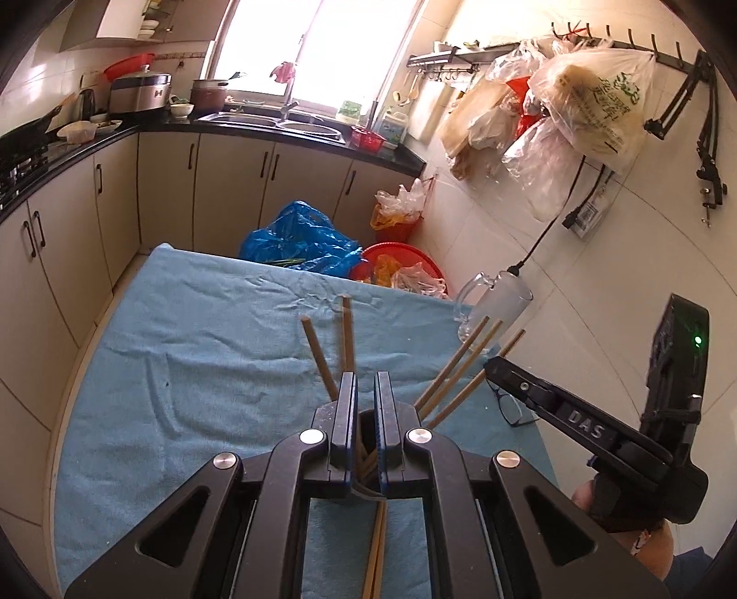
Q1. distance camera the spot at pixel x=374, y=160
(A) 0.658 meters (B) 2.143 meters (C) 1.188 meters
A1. C

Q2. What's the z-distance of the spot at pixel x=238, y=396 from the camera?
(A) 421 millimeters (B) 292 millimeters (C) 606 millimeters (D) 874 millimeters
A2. B

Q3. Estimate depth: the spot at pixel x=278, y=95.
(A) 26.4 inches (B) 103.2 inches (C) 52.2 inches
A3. C

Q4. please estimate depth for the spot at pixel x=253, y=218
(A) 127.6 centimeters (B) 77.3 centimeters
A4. A

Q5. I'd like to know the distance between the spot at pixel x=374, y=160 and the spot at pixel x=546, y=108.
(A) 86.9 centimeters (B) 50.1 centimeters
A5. A

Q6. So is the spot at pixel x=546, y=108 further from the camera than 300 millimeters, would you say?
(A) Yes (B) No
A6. A

